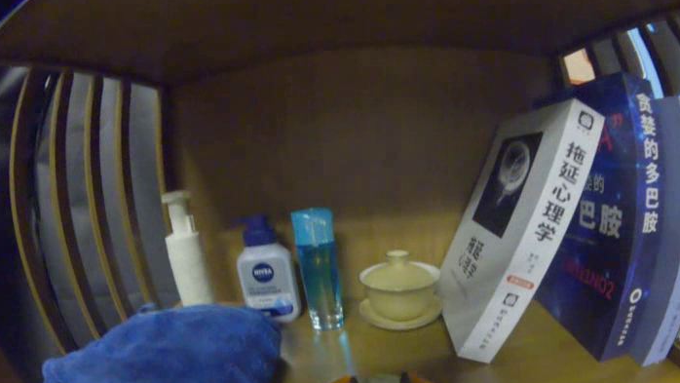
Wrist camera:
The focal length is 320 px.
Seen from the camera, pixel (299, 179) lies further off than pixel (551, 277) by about twelve centimetres.
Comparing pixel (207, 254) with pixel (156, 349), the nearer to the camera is pixel (156, 349).
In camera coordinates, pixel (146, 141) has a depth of thirty-six centimetres.
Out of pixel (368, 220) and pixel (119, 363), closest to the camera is pixel (119, 363).
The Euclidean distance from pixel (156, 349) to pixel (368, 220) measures twenty-eight centimetres.
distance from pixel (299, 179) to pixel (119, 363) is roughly thirty centimetres
